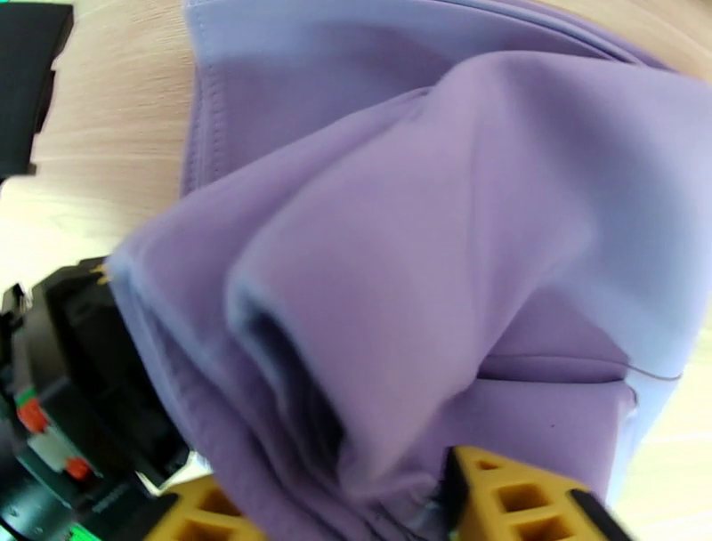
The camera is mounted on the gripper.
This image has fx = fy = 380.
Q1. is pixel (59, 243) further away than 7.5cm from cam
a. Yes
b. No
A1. a

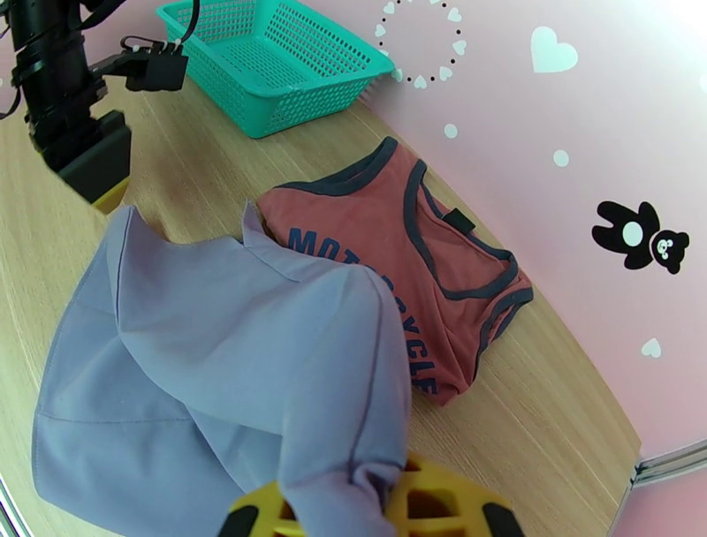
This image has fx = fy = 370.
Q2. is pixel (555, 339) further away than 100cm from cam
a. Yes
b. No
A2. b

